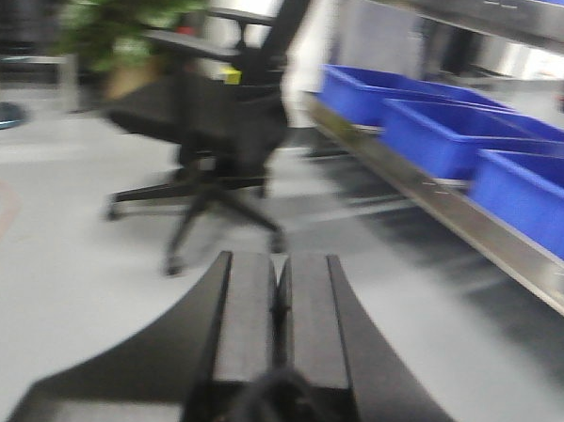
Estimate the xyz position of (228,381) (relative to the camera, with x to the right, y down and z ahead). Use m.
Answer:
(-0.009, 0.030, 0.083)

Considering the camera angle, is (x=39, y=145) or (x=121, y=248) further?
(x=39, y=145)

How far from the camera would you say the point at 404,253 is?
177.1 centimetres

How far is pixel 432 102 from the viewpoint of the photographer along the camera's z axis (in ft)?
6.04

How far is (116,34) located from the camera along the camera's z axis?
2.53 m

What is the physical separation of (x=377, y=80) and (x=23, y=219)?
5.374 feet

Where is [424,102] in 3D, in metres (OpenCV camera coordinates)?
(0.564, -0.431, 1.833)

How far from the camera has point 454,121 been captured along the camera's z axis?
1953 mm

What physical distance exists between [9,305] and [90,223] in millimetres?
451

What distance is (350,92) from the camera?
187.5 cm

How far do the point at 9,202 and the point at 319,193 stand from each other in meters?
1.24

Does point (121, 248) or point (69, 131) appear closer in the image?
point (121, 248)

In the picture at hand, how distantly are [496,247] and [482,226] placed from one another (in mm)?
76

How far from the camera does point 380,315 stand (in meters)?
1.43

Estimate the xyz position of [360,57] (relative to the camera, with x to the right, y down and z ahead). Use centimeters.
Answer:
(38.3, -75.0, 223.3)

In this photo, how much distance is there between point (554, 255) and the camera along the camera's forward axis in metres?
1.20

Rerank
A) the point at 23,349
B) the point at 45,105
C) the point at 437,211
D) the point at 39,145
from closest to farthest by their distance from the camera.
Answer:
the point at 23,349, the point at 437,211, the point at 39,145, the point at 45,105

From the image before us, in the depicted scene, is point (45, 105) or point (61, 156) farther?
point (45, 105)

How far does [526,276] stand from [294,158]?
4.651ft

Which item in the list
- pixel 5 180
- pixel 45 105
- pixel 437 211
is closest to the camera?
pixel 437 211

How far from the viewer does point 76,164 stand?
2007 millimetres

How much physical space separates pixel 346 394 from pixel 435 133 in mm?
1543

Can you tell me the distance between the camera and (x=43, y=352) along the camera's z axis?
1120 mm
